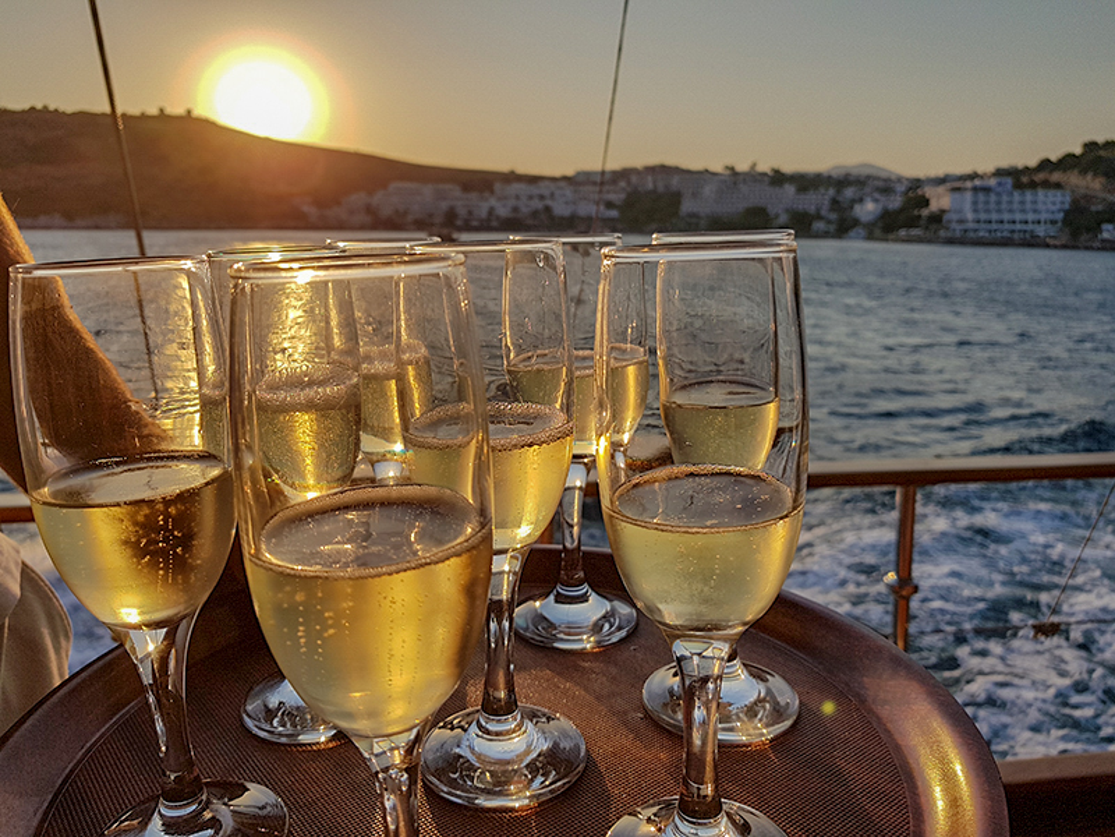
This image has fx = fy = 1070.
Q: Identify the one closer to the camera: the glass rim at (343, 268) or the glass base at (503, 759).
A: the glass rim
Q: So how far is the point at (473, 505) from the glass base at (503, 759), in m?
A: around 0.122 m
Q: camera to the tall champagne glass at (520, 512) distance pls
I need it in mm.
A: around 334 mm
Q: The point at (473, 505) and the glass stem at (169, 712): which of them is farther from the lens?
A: the glass stem at (169, 712)
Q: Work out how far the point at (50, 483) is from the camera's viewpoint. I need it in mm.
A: around 300 mm
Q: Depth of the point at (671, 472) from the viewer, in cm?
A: around 29.2 cm
